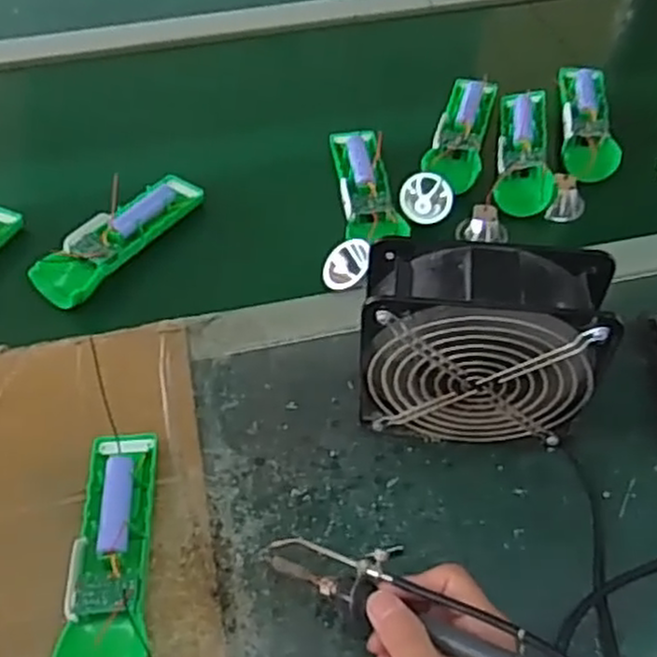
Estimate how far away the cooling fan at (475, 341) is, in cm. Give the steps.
Endpoints: (360, 335), (621, 335)
Physical size ≈ 17.1 cm
Size in the image = 621 - 360 = 261 px
Focal length ≈ 750 px
Distance from the camera = focal length · physical size / size in the image = 750 · 17.1 / 261 = 49.1 cm
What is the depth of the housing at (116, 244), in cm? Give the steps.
Endpoints: (42, 297), (183, 179)
Physical size ≈ 15.5 cm
Size in the image = √((183 - 42)² + (297 - 179)²) = 184 px
Distance from the camera = focal length · physical size / size in the image = 750 · 15.5 / 184 = 63.2 cm
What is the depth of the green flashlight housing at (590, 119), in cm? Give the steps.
Endpoints: (585, 67), (590, 185)
Physical size ≈ 11.0 cm
Size in the image = √((590 - 585)² + (185 - 67)²) = 118 px
Distance from the camera = focal length · physical size / size in the image = 750 · 11.0 / 118 = 69.9 cm
